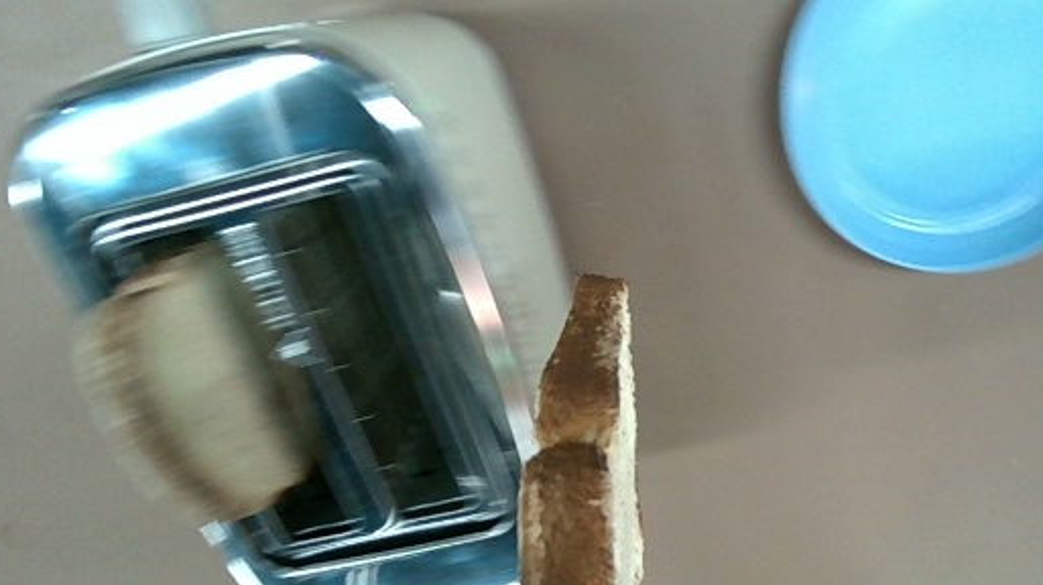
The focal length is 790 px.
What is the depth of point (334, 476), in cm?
32.8
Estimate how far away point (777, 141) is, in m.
0.440
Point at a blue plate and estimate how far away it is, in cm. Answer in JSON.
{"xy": [980, 61], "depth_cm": 41.4}
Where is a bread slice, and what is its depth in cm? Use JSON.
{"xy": [208, 417], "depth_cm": 28.3}
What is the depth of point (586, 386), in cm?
15.4
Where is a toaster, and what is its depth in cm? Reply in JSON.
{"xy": [348, 155], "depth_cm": 26.5}
